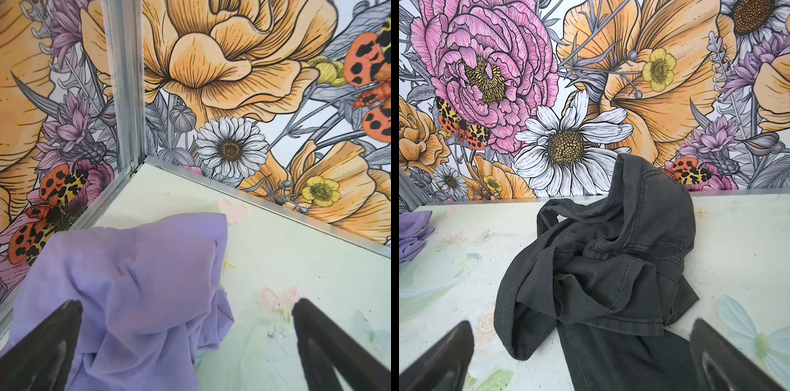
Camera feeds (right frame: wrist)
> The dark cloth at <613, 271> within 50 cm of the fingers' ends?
yep
